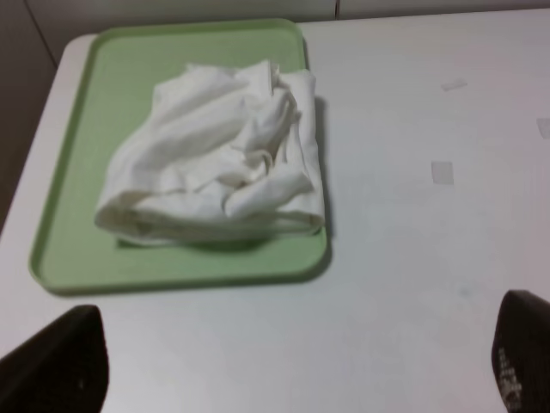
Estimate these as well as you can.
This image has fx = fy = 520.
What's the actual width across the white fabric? ~188 mm
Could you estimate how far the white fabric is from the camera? ~462 mm
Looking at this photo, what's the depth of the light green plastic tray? ~476 mm
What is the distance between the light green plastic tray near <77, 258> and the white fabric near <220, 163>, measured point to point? ~156 mm
